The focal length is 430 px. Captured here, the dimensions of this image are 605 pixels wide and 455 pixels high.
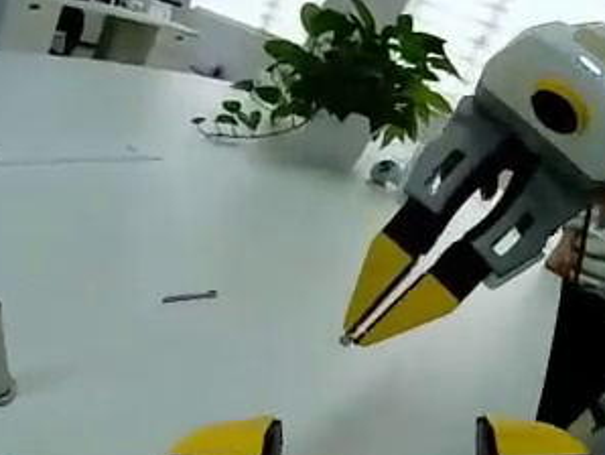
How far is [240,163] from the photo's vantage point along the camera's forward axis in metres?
0.70

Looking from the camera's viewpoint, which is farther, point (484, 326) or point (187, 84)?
point (187, 84)

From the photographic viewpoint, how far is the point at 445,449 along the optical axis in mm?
287

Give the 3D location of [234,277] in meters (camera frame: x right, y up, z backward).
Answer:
(-0.065, -0.047, -0.403)

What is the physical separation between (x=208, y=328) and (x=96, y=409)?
0.12 metres

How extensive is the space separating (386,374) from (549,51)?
295mm

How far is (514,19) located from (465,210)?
1.80 m

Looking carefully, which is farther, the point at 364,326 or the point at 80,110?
the point at 80,110

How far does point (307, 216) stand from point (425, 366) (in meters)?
0.29

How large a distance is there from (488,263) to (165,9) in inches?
158.10

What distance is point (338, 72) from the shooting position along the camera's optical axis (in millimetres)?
791

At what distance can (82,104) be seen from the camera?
65.8 cm

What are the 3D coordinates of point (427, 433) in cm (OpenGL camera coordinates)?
(9.3, -16.3, -29.9)

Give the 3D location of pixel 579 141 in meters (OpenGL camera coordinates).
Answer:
(0.111, 0.036, -0.146)

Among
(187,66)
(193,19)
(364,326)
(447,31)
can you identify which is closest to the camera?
(364,326)

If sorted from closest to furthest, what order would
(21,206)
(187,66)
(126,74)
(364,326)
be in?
(364,326)
(21,206)
(126,74)
(187,66)

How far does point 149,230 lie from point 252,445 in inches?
14.04

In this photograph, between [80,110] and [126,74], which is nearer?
[80,110]

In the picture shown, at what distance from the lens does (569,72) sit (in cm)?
13.1

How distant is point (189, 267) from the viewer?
38.9cm

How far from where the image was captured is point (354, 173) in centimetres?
93.5

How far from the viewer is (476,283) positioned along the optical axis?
0.593 feet

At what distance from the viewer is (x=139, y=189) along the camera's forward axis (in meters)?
0.48
